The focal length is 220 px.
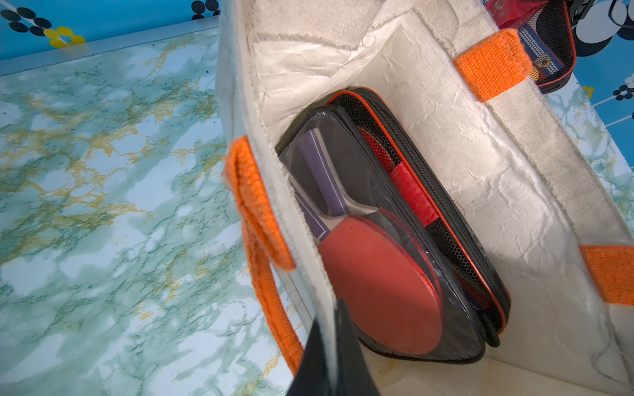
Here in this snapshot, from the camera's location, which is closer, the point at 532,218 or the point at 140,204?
the point at 532,218

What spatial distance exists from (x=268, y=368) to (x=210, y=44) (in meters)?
0.443

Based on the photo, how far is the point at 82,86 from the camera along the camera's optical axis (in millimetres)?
294

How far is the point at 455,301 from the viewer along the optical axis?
0.708 feet

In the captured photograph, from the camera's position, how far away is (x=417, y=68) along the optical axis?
182 millimetres

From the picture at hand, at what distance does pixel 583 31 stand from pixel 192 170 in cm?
92.3

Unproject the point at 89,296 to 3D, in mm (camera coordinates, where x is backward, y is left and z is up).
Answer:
(-256, 272, -117)

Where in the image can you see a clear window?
[381,284]

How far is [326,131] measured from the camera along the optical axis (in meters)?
0.239

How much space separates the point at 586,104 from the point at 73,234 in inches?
39.17

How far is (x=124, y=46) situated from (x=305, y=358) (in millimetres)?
456

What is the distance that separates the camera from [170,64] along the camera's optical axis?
326 millimetres

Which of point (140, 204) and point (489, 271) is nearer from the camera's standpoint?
point (489, 271)

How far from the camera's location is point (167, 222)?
11.30 inches

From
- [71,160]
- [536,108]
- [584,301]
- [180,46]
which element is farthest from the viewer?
[180,46]

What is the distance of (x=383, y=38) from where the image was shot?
0.173m

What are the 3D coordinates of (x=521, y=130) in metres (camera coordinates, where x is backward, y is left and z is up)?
(-0.167, -0.148, 0.041)

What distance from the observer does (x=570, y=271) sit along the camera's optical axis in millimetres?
184
